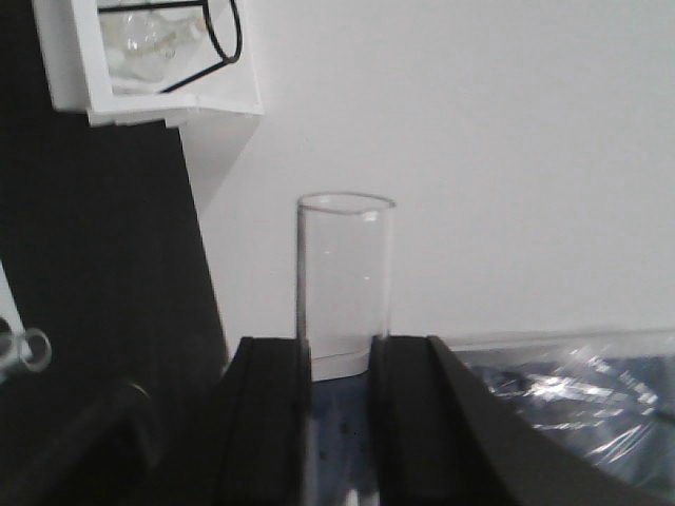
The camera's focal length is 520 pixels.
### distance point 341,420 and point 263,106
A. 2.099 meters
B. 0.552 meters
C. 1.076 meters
B

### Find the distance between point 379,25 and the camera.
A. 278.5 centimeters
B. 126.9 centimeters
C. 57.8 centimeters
C

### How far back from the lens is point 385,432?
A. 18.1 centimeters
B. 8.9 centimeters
B

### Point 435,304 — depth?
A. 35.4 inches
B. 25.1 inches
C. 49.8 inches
B

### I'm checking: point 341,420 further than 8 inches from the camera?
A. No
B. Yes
A

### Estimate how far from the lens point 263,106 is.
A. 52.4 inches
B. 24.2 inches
B

